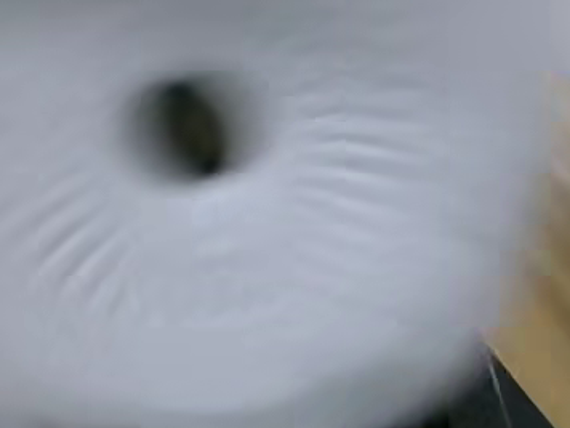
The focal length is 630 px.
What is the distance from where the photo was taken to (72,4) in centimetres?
5.5

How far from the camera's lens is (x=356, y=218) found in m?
0.056

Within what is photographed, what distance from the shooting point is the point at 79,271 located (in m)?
0.059

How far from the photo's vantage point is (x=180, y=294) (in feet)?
0.189

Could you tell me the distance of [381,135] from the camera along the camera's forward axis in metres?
0.055

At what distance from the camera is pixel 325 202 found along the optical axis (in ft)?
0.183

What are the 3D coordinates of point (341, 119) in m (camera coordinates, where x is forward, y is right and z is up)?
(0.055, 0.005, 0.008)

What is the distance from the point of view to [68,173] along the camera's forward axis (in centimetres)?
5.8

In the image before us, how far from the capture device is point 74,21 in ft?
0.181

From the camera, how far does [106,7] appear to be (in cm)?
5.5
